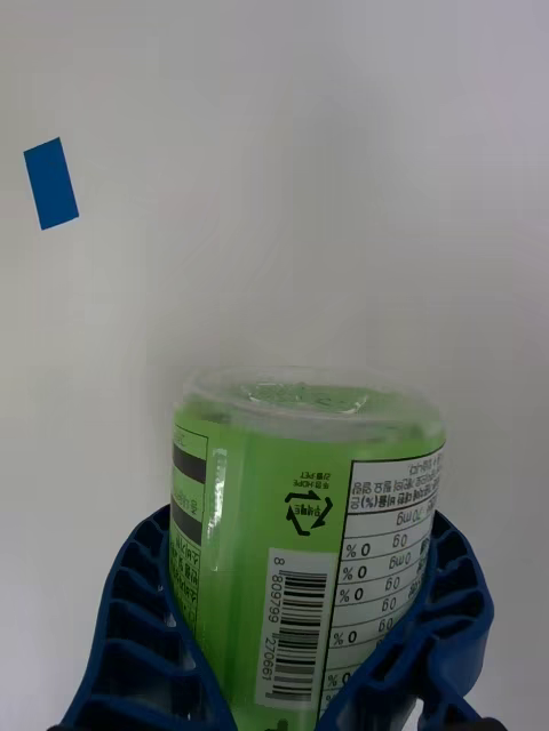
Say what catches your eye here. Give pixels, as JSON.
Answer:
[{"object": "PET bottle", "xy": [297, 503]}]

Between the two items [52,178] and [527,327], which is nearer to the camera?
[527,327]

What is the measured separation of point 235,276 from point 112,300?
5.1 cm

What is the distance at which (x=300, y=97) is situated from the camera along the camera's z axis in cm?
17.0

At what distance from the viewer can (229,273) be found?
0.568ft

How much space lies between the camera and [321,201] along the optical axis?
0.550ft

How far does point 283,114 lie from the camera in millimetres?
171

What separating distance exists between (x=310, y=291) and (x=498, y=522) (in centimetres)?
10.5

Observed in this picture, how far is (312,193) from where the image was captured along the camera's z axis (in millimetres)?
168

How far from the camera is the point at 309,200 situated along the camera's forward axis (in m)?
0.168

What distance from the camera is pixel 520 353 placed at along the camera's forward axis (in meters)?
0.155

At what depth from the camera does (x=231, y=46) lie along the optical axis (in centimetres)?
17.5

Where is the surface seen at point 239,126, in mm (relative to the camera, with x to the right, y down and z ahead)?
(-12, -95, 174)

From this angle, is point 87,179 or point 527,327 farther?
point 87,179

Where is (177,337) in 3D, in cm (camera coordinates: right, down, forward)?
(-3.6, -1.2, 17.6)

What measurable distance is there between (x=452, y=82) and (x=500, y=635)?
7.76 inches

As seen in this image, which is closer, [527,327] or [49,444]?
[527,327]

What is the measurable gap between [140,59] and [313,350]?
0.455 ft
